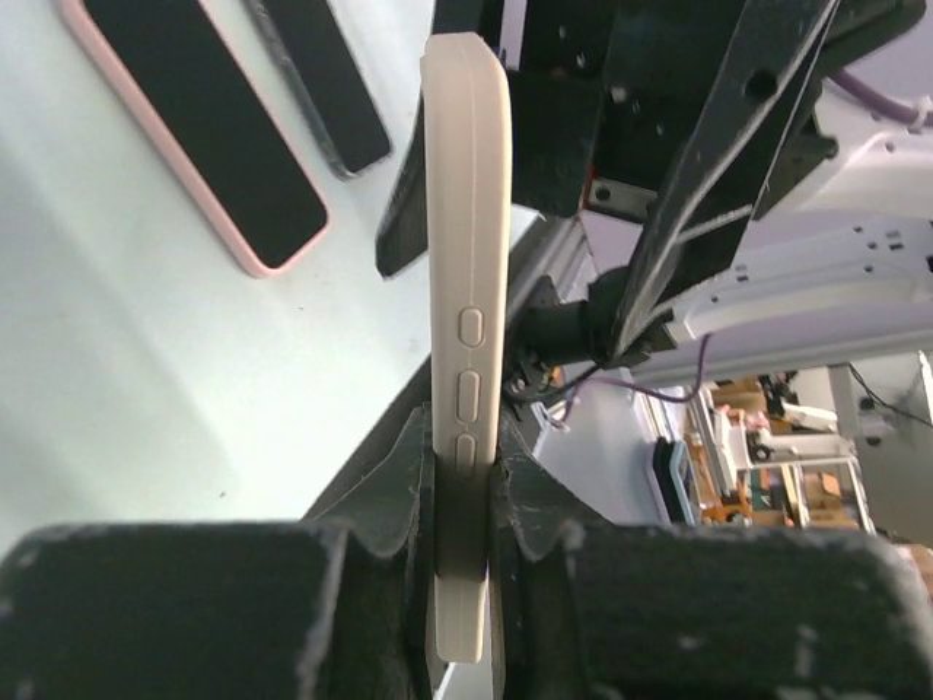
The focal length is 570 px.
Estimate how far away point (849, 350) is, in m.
0.770
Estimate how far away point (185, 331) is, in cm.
26.7
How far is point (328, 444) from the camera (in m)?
0.334
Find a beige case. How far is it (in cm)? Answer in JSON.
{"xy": [468, 113], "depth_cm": 7.9}
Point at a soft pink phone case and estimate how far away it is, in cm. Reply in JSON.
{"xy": [169, 153], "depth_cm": 26.8}
